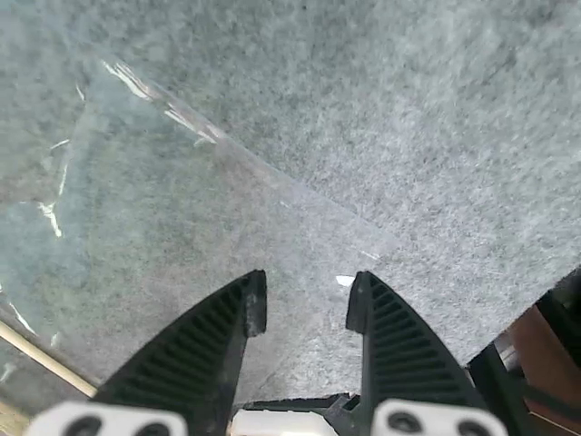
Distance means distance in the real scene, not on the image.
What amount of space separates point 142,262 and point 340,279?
10.2 cm

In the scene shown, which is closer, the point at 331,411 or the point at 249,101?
the point at 249,101

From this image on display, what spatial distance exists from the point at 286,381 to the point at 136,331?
0.309 ft

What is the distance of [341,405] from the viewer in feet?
0.853

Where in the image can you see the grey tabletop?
(362, 109)

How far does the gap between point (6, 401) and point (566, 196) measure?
352 millimetres

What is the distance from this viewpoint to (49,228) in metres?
0.202

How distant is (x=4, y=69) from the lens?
6.50 inches

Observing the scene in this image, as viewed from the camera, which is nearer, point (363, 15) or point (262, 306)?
point (262, 306)

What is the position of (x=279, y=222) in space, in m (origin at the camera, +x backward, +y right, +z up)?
(-0.197, -0.010, -0.002)

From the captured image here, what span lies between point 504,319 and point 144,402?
0.201 meters

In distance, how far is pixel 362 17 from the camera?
152 mm

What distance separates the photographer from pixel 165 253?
0.207 m

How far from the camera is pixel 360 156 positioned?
179 mm

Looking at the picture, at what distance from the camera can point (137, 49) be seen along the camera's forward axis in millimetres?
160

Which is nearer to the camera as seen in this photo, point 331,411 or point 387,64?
point 387,64

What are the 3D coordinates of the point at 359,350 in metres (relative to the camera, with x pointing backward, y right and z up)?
(-0.237, 0.035, -0.076)

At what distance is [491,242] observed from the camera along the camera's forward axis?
0.651 feet
